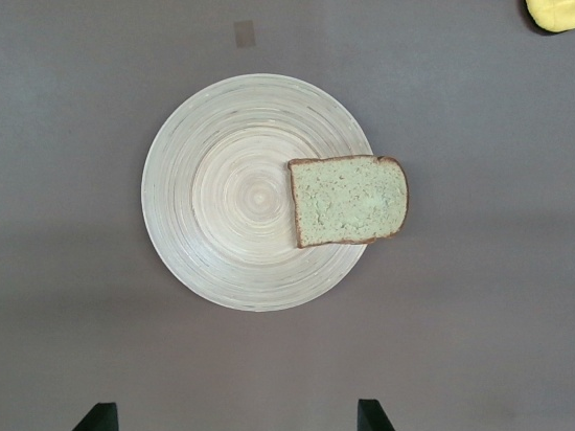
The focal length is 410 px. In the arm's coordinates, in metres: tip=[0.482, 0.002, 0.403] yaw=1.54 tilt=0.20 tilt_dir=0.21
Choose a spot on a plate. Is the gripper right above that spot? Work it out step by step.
Plate: at (216, 198)
Going straight down, the gripper lands at: (243, 220)
Error right in the image: about -0.034 m
Error up in the image: about 0.031 m
Image right, in the arm's axes = (cos(yaw), sin(yaw)) = (cos(1.54), sin(1.54)) = (0.031, 1.000)
Image up, in the arm's axes = (-sin(yaw), cos(yaw)) = (-1.000, 0.031)
Move = error right * image right + error up * image up = -0.034 * (0.031, 1.000) + 0.031 * (-1.000, 0.031) = (-0.032, -0.033) m
New position = tip + move = (0.482, 0.002) + (-0.032, -0.033) = (0.450, -0.031) m
Distance to move = sqrt((-0.032)^2 + (-0.033)^2) = 0.046 m
Lined up (within 0.02 m)? 0.046 >= 0.02, so no
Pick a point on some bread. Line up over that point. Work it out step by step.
Bread: at (351, 199)
Going straight down, the gripper lands at: (243, 220)
Error right in the image: about 0.136 m
Error up in the image: about 0.031 m
Image right, in the arm's axes = (cos(yaw), sin(yaw)) = (cos(1.54), sin(1.54)) = (0.031, 1.000)
Image up, in the arm's axes = (-sin(yaw), cos(yaw)) = (-1.000, 0.031)
Move = error right * image right + error up * image up = 0.136 * (0.031, 1.000) + 0.031 * (-1.000, 0.031) = (-0.027, 0.137) m
New position = tip + move = (0.482, 0.002) + (-0.027, 0.137) = (0.455, 0.139) m
Distance to move = sqrt((-0.027)^2 + 0.137^2) = 0.140 m
Lined up already (within 0.02 m)? 0.140 >= 0.02, so no
